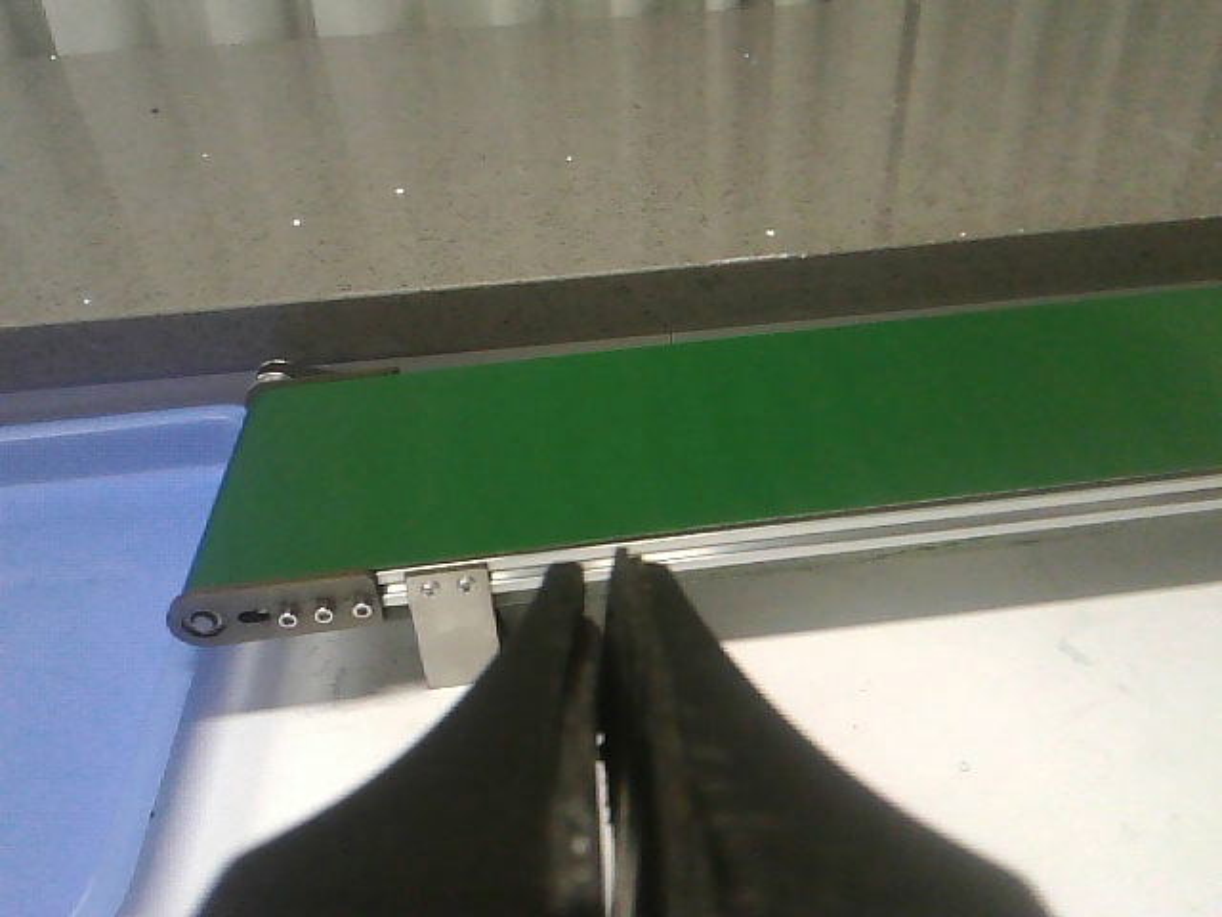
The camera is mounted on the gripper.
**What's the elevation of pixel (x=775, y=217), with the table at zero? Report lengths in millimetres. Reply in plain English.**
It's 97 mm up.

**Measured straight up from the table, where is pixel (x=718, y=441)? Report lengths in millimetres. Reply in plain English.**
It's 69 mm up.

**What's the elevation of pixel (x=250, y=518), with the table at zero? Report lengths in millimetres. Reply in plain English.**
It's 68 mm up.

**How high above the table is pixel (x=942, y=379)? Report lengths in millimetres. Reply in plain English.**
It's 71 mm up.

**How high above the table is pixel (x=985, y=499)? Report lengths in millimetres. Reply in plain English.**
It's 67 mm up.

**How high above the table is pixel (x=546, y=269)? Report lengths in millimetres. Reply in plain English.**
Its height is 96 mm.

